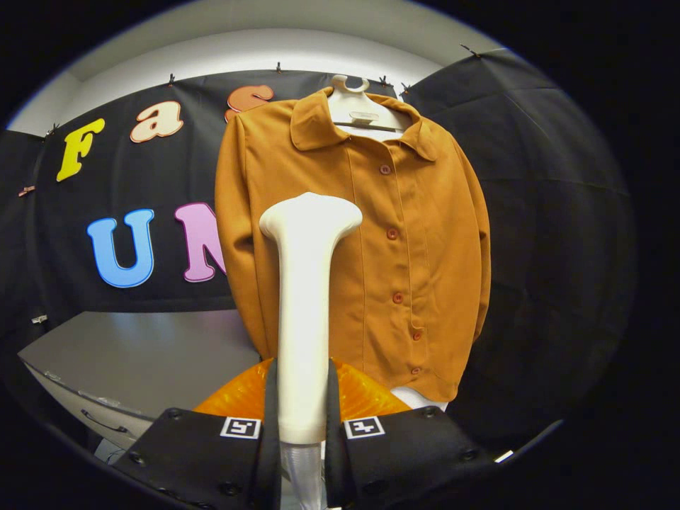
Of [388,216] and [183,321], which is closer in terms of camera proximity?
[388,216]

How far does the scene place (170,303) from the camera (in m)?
0.668

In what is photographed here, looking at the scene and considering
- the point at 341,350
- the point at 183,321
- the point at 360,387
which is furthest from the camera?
the point at 183,321

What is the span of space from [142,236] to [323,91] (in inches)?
30.66

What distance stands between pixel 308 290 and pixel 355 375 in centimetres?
6.2

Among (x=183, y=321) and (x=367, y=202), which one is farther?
(x=183, y=321)

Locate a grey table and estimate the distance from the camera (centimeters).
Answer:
(144, 358), 21.1 centimeters

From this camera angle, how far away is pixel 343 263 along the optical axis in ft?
0.975

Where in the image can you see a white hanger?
(358, 106)

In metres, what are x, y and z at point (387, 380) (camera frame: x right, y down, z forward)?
(0.088, 0.233, 0.326)

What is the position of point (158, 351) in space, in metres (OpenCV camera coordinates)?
(-0.262, 0.165, 0.234)

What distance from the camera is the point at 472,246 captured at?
35.1 centimetres

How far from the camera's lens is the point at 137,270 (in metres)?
0.597

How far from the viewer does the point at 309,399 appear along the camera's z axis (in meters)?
0.095

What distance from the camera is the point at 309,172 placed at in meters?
0.283

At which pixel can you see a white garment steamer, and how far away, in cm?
(307, 283), 13.5 cm

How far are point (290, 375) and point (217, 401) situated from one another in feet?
0.139

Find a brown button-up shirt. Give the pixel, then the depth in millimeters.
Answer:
(413, 234), 321 millimeters

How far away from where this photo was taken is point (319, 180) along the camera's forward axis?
287mm

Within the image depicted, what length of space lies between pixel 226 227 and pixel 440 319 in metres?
0.355

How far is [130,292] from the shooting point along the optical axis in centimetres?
58.6
